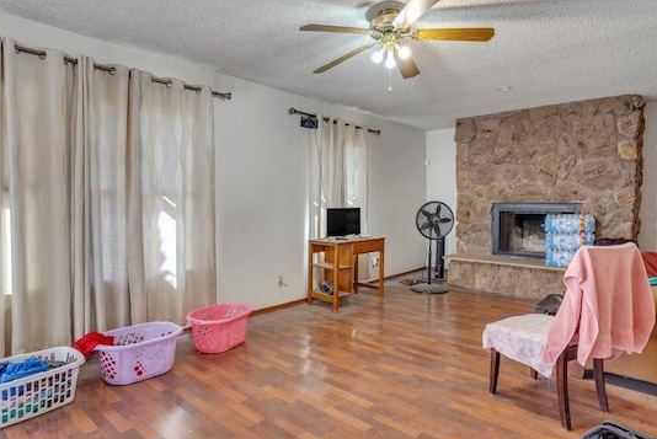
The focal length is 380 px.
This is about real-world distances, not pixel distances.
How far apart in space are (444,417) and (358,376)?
0.63m

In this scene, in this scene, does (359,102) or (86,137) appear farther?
(359,102)

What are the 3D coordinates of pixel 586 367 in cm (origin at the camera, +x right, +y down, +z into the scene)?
(169, 97, 251)

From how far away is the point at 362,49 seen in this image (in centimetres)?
244

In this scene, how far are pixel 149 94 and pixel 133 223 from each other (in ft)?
3.38

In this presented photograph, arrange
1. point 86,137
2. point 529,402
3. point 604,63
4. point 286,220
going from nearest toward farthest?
point 529,402 → point 86,137 → point 604,63 → point 286,220

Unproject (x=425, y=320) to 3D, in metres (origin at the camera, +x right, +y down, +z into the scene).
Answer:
(0.94, 0.98, 3.70)

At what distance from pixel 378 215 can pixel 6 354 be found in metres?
4.26

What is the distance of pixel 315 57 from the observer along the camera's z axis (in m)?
3.09

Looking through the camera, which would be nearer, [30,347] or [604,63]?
[30,347]

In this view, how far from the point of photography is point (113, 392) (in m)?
2.27

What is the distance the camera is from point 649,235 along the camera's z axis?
447cm

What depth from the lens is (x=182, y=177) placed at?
3.17 metres

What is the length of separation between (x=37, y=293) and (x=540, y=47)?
3.94m

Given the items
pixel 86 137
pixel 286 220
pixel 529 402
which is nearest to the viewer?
pixel 529 402

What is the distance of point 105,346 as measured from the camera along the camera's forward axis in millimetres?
2319

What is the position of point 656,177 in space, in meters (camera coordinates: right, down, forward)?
(3.78, -0.48, 4.44)

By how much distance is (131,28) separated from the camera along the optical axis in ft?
8.51

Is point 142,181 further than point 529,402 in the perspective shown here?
Yes

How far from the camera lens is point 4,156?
233cm

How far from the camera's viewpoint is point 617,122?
13.9ft

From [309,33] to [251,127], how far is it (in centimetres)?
138

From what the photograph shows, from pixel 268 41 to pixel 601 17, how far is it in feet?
7.17
